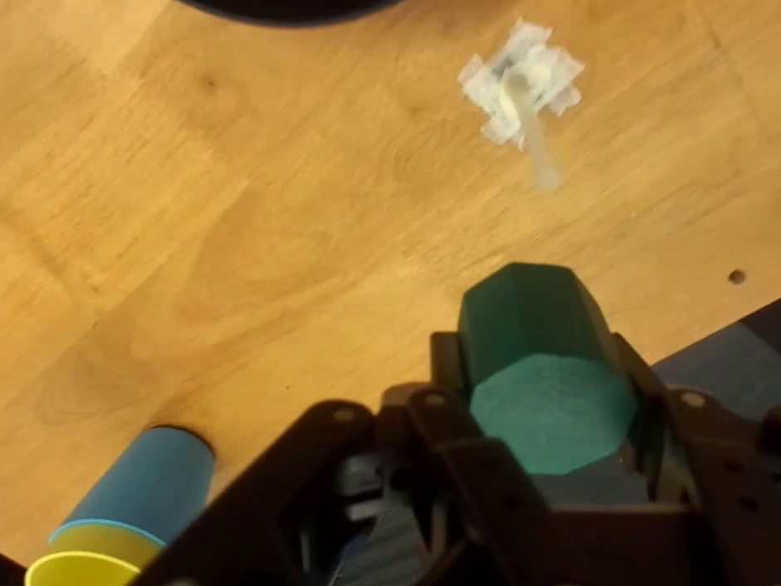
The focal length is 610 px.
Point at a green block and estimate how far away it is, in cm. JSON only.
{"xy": [553, 399], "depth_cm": 13.1}
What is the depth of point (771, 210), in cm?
28.9
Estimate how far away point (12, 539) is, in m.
0.47
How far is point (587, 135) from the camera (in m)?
0.28
